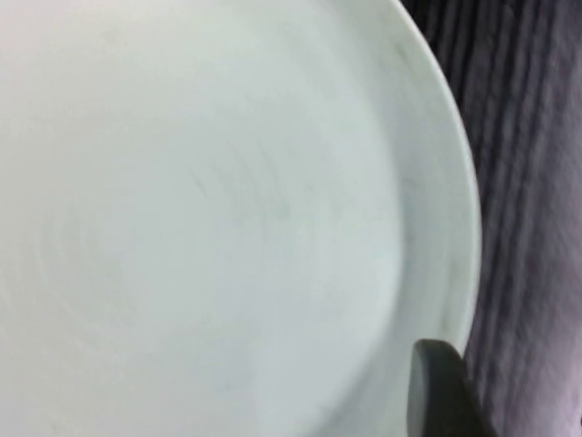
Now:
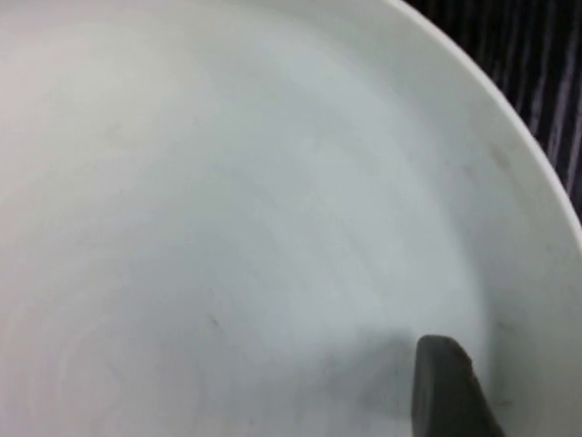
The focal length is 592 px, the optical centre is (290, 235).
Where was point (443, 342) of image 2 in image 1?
on the gripper
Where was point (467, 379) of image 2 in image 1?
on the gripper
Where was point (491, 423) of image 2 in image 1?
on the gripper
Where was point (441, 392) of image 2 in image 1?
on the gripper
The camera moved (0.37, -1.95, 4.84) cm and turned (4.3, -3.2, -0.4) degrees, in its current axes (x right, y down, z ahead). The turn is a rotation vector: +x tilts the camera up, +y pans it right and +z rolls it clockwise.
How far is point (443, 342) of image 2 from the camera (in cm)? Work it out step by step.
In image 1: it moves with the camera, so can't triangulate
Depth by eye ≈ 11.1 cm
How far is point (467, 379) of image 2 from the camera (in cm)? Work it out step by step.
In image 1: it moves with the camera, so can't triangulate
Depth by eye ≈ 9.4 cm
